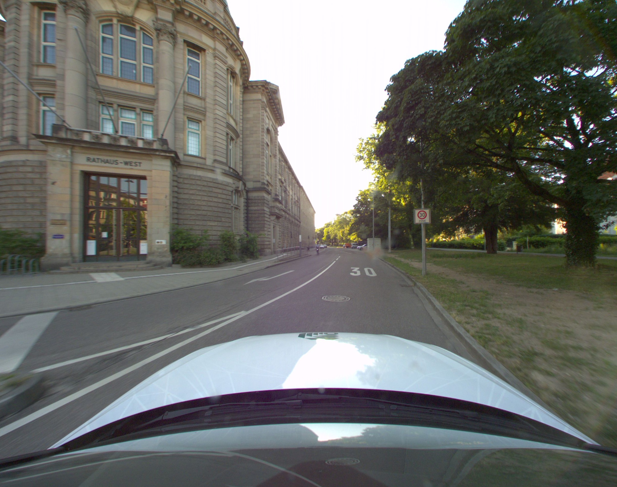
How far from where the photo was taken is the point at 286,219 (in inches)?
1652

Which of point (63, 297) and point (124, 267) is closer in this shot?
point (63, 297)

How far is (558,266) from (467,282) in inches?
212

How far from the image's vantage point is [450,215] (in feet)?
64.5

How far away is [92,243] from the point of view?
14.4 metres

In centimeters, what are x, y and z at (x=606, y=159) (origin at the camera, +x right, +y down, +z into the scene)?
(728, -204, 573)

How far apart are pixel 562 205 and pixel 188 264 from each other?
18.4 meters

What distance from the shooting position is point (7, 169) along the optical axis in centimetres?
1429

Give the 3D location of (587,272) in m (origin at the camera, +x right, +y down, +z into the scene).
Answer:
(10.63, 1.07, 9.01)

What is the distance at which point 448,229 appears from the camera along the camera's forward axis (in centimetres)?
2043

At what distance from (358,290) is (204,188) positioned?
1409cm

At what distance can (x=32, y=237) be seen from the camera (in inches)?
516

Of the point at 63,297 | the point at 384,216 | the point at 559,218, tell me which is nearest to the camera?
the point at 63,297

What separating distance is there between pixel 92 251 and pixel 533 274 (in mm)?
21867

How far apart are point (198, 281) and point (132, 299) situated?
10.2 feet

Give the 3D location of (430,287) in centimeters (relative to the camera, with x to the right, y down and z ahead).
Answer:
(394, 141, 781)

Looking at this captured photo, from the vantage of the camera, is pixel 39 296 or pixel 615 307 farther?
pixel 39 296

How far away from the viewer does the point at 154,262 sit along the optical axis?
14.6 meters

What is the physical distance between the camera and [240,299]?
22.0 feet

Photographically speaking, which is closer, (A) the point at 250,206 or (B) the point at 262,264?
(B) the point at 262,264

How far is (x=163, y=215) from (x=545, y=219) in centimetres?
2754

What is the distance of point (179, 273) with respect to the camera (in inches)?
514

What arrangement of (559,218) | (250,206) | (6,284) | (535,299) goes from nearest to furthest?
(535,299), (6,284), (559,218), (250,206)
